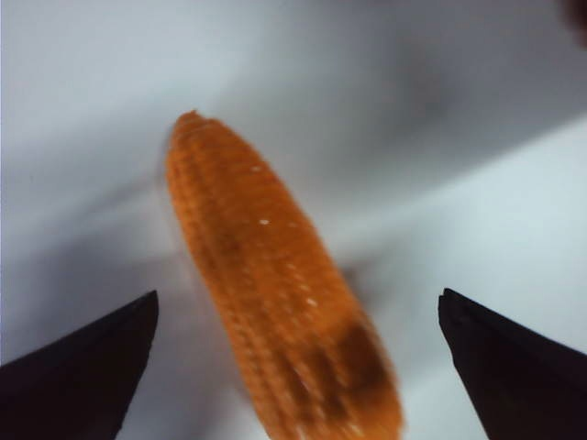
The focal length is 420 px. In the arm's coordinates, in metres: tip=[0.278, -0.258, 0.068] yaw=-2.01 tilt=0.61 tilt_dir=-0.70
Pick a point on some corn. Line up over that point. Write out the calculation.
Corn: at (275, 294)
Going straight down, the gripper lands at: (300, 304)
Gap right in the image ≈ -0.009 m
Gap up in the image ≈ 0.002 m
Image right, in the arm's axes = (cos(yaw), sin(yaw)) = (cos(-2.01), sin(-2.01)) = (-0.425, -0.905)
Image up, in the arm's axes = (-sin(yaw), cos(yaw)) = (0.905, -0.425)
Move = gap right × image right + gap up × image up = -0.009 × (-0.425, -0.905) + 0.002 × (0.905, -0.425) = (0.006, 0.007) m
Target = tip + move = (0.278, -0.258) + (0.006, 0.007) = (0.284, -0.251) m
Length of the move = √(0.006² + 0.007²) = 0.009 m
Lined up to begin with (within 0.02 m)? 0.009 < 0.02, so yes
